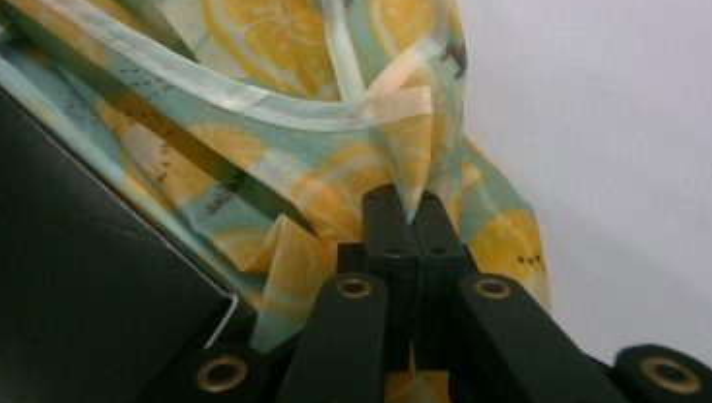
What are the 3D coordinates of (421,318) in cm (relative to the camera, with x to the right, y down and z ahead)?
(1.2, 2.2, 8.0)

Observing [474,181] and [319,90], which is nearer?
[474,181]

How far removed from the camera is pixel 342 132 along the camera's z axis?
0.115 meters

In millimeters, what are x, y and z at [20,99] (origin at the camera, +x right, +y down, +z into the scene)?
(-94, -29, 118)

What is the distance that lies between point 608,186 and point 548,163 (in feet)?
0.071

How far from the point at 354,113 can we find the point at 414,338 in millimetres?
61

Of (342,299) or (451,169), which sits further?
(451,169)

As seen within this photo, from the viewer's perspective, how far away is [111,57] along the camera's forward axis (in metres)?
0.121

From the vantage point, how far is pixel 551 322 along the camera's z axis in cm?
6.2

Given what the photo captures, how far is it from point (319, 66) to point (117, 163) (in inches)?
2.62

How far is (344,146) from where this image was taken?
0.115m

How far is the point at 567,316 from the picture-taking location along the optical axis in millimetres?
126

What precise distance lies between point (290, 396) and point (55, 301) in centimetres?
9.7

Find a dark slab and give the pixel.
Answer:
(47,281)

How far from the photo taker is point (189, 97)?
0.119 m

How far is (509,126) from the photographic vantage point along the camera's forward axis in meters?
0.148

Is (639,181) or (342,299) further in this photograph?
(639,181)

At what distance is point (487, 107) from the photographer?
0.150 meters
